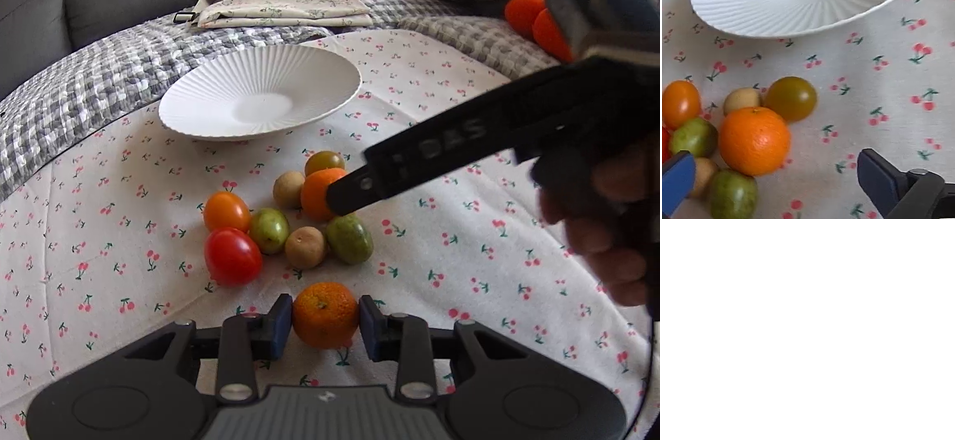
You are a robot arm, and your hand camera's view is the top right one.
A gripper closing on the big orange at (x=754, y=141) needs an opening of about 0.041 m.
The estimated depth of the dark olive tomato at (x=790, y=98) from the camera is 0.200 m.
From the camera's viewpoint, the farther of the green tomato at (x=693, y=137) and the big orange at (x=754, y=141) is the green tomato.
